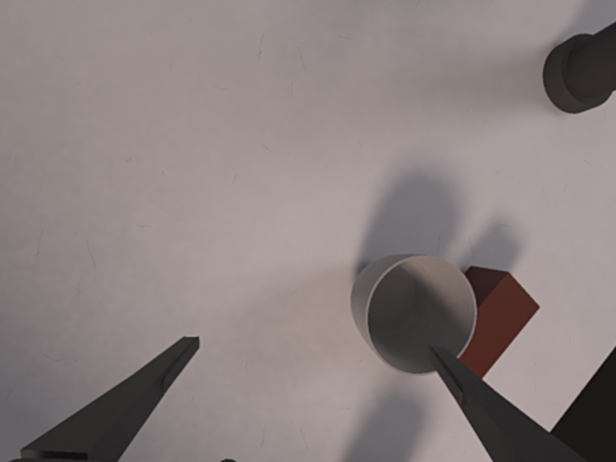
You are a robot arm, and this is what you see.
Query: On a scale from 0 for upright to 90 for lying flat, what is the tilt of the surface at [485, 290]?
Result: 1°
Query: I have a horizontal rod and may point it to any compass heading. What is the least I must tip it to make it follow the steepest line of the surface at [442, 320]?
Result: 82°
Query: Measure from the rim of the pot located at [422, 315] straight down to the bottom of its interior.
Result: 77 millimetres
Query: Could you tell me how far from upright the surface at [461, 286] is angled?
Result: 1°
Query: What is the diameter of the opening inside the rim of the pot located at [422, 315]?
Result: 101 millimetres
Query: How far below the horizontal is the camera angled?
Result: 81°
